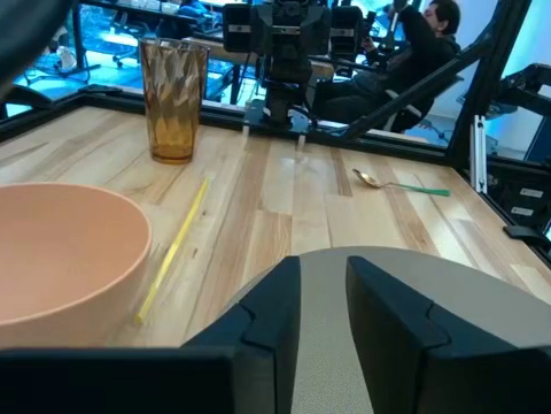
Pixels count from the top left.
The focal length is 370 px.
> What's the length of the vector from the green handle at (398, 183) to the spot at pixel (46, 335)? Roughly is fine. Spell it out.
fifty-five centimetres
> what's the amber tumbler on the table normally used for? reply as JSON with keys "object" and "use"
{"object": "amber tumbler", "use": "holding drinks"}
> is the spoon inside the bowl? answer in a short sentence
No, the spoon is lying on the wooden tabletop.
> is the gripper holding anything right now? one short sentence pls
No, the gripper's jaws are open with nothing held between them.
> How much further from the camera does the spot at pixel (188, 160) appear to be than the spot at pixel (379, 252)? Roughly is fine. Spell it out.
fifteen centimetres
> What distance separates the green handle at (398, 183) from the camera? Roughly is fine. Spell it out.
sixty-two centimetres
